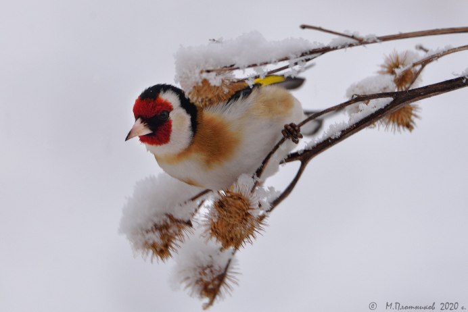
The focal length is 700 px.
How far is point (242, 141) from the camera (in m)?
0.346
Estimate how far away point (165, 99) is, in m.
0.341
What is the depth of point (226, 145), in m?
0.345
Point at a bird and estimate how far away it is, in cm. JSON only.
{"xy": [216, 132], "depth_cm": 34.7}
